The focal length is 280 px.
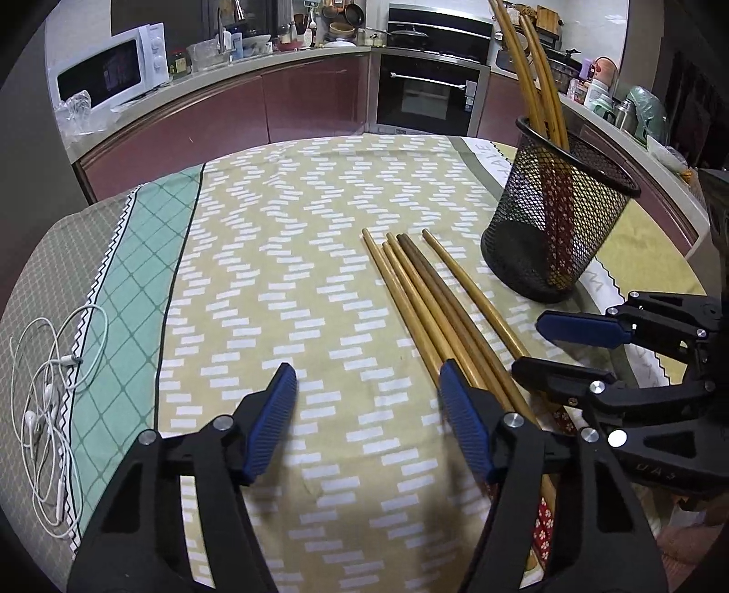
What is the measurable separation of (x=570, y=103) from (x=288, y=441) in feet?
5.215

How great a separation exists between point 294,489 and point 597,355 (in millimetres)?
198

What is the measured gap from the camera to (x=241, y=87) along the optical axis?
0.673 m

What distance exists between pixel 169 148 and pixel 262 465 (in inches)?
31.24

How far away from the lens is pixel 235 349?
0.446ft

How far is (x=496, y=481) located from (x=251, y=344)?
0.128 meters

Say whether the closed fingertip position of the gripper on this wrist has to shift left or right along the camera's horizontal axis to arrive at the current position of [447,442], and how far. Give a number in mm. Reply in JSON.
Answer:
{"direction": "right", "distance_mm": 37}

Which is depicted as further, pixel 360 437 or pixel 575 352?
pixel 575 352

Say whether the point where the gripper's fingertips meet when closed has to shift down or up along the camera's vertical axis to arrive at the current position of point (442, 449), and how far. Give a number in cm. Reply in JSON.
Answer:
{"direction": "down", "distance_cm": 3.6}

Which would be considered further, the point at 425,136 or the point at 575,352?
the point at 425,136

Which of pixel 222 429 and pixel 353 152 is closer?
pixel 222 429

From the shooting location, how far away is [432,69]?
155.4 cm

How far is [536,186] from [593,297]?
0.378ft

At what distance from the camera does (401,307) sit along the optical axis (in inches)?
6.16

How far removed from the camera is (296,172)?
0.234m

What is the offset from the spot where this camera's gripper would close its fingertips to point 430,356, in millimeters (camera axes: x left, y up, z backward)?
(-32, 4, -6)

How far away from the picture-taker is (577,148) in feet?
0.459

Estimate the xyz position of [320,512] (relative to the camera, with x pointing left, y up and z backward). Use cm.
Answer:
(2.0, -9.2, -9.1)

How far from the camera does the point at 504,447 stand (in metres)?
0.065

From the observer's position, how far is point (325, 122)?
1387mm

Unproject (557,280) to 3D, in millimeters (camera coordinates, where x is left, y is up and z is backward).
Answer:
(-126, 9, -155)

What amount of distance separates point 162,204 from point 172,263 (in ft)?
0.299

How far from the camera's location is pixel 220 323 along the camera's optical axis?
0.474 feet

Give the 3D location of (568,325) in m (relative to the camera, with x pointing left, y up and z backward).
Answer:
(-0.117, -0.018, -0.132)

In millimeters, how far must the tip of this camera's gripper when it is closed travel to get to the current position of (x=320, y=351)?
26

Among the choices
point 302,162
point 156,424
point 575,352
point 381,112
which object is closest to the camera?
point 156,424

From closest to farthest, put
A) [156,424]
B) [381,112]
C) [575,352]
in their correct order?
[156,424] → [575,352] → [381,112]
